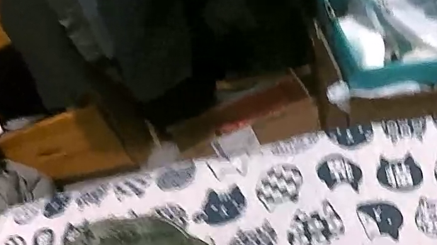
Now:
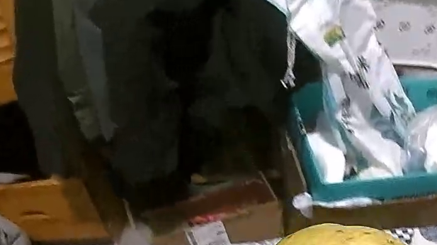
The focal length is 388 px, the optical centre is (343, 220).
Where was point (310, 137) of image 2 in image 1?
[342, 21]
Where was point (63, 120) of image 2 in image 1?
[60, 49]
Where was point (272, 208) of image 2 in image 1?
[306, 106]
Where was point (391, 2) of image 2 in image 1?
out of view
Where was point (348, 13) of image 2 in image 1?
out of view
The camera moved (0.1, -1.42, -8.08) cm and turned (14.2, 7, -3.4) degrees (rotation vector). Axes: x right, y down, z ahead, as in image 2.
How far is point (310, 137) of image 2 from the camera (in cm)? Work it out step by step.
In image 1: (342, 21)
Lens distortion: too large to triangulate
Depth by eye ≈ 64.5 cm
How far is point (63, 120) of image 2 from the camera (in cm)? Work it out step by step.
In image 1: (60, 49)
Lens distortion: too large to triangulate
Depth by eye ≈ 48.5 cm
